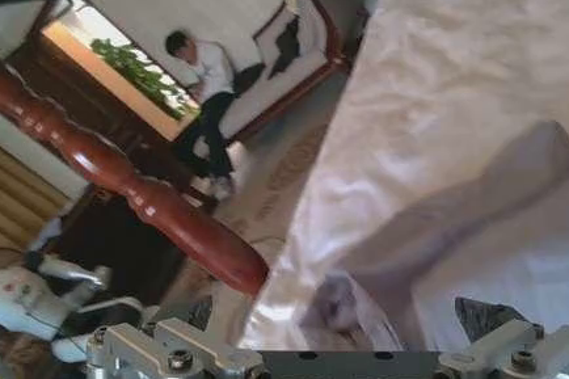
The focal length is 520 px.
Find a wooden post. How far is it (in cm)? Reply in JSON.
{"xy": [219, 251], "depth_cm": 104.5}
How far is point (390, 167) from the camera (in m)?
0.81
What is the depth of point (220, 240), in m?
1.05
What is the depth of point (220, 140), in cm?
404.1
